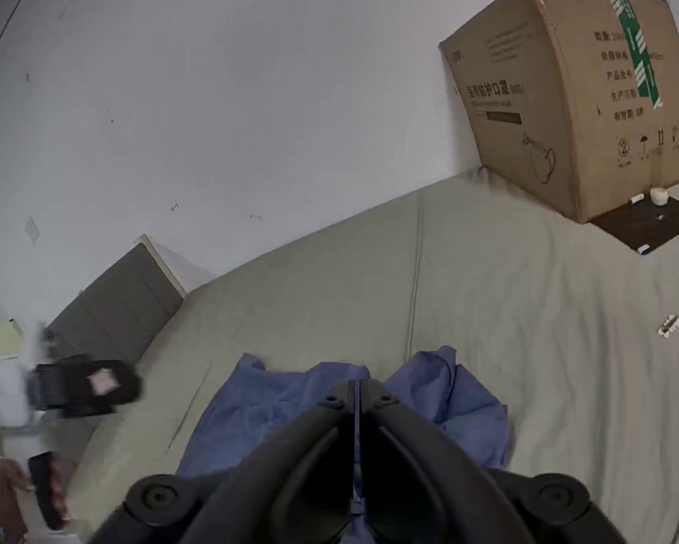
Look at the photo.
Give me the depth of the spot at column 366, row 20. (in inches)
28.1 in
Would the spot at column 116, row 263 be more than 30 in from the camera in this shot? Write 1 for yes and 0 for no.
1
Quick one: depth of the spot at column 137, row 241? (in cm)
117.2 cm
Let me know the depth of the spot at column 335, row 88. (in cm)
85.8 cm
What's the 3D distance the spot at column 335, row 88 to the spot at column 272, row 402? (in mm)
973 mm
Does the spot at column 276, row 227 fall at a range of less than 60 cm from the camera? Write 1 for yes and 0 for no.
0
